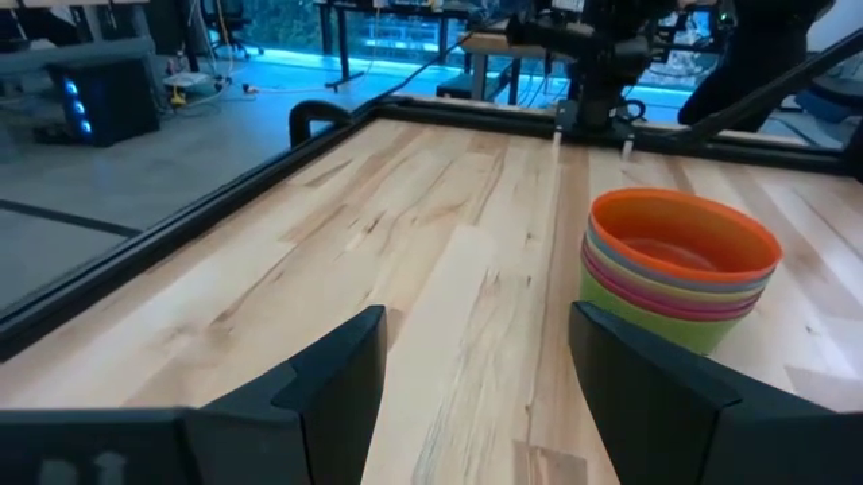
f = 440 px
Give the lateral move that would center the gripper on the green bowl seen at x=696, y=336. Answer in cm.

Around 15.8 cm right.

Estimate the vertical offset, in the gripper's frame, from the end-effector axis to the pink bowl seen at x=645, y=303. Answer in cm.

Move 7.4 cm down.

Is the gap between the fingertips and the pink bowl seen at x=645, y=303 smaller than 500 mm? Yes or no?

yes

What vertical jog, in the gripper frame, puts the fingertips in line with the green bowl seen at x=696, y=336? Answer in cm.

It's 9.4 cm down in the gripper's frame.

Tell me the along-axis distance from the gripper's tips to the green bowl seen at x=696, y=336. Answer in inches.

Something like 5.8 in.

